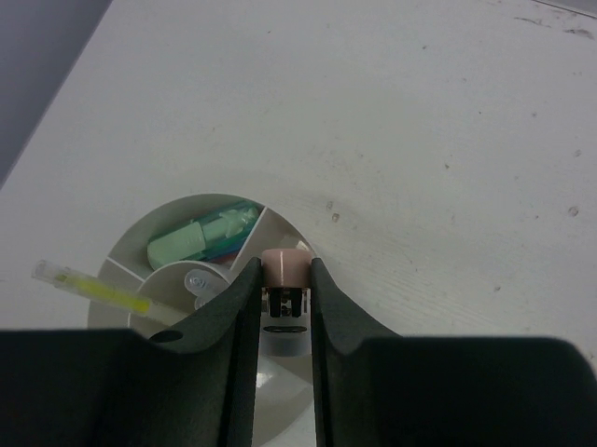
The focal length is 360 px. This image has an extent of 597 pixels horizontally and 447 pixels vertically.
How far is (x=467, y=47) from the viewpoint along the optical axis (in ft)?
1.018

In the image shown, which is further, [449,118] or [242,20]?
[242,20]

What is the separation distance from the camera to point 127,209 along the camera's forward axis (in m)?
0.327

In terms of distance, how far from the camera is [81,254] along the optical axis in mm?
325

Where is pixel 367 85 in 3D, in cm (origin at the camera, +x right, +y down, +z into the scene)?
(5.5, -12.3, 31.7)

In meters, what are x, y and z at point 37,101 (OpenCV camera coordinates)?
(-0.281, -0.131, 0.379)

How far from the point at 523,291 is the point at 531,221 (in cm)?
5.4

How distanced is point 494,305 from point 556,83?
7.45 inches

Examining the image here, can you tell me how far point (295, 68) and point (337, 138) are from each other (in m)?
0.080

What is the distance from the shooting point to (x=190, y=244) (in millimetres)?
221

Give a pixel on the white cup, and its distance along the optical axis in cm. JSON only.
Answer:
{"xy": [119, 244], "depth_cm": 22.0}

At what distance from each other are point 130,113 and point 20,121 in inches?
5.10

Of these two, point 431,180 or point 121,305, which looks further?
point 431,180

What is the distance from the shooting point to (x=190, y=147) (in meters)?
0.330

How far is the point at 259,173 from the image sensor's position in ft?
1.036

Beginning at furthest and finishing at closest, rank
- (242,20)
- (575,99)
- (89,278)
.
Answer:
(242,20) > (575,99) > (89,278)

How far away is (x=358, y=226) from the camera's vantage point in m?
0.295

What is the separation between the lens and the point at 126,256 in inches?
8.83
